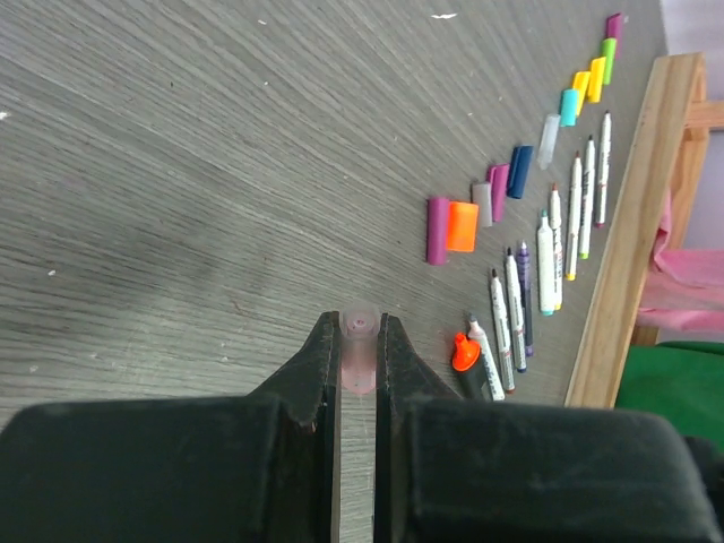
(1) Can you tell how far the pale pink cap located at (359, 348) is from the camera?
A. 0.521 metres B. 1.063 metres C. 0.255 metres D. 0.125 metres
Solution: D
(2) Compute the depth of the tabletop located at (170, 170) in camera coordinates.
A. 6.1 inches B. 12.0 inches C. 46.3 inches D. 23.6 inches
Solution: A
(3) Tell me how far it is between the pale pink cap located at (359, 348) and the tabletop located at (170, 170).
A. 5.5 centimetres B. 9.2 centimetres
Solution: B
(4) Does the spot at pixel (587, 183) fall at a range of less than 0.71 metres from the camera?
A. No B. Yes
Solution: B
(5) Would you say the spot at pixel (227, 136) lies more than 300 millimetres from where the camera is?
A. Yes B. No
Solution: B
